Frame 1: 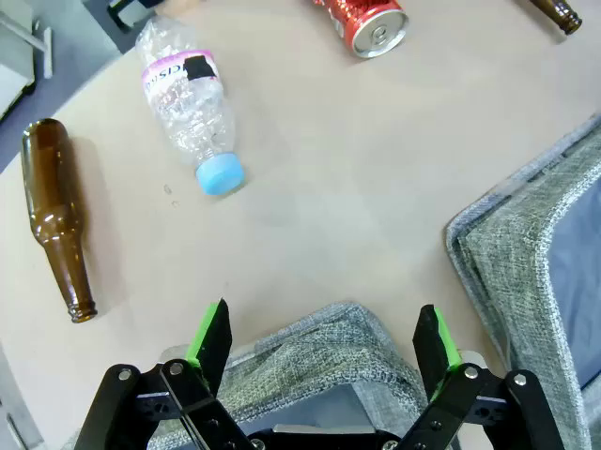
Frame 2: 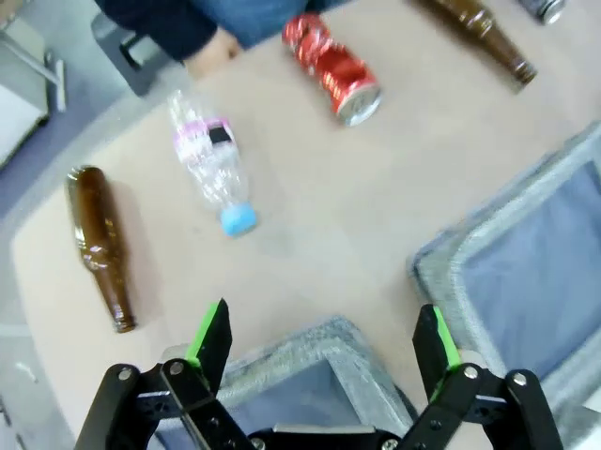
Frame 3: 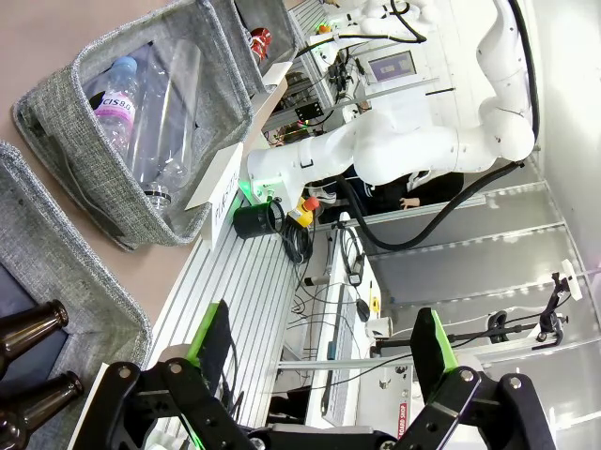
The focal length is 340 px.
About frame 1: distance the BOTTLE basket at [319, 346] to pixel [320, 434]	10 cm
